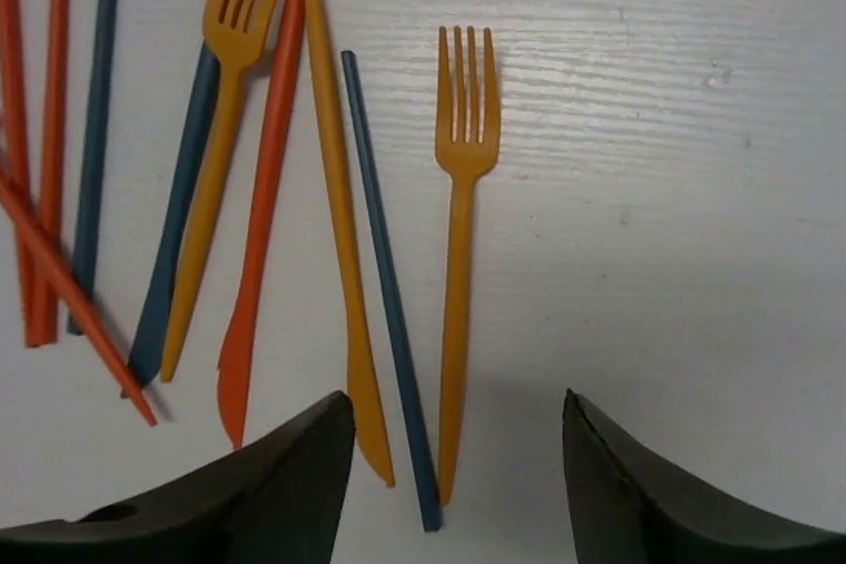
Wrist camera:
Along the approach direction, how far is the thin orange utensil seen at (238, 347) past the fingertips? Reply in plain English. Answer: Around 72 millimetres forward.
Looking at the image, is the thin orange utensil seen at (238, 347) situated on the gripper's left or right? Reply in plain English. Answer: From what I can see, left.
